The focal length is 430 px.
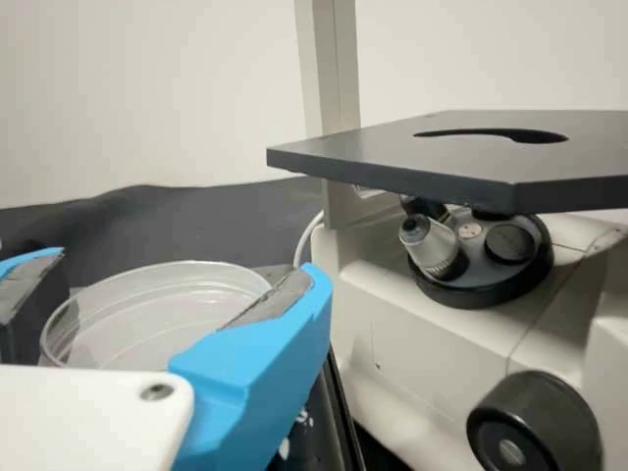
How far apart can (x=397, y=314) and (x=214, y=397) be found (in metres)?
0.197

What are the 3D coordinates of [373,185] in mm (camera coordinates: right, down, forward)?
(29, -23, 192)

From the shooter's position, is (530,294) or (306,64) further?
(306,64)

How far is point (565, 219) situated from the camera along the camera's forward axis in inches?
10.14

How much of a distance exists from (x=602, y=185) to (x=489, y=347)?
3.95 inches

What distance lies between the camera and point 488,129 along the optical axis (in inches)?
10.68

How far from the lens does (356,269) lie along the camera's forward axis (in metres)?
0.303

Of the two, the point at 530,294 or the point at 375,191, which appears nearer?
the point at 530,294

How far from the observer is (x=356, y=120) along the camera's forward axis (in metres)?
0.344

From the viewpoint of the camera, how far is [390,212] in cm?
32.4

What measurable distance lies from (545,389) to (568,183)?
0.092m

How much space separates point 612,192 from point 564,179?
1.5 centimetres

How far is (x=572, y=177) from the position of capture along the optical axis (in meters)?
0.139

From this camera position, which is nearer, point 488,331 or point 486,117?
point 488,331

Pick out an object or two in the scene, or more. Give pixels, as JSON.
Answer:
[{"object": "dish", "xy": [147, 314]}]

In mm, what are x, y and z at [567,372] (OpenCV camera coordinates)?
(110, 58, 185)

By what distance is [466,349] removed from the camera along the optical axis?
0.219m

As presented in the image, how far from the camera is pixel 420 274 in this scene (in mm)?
251
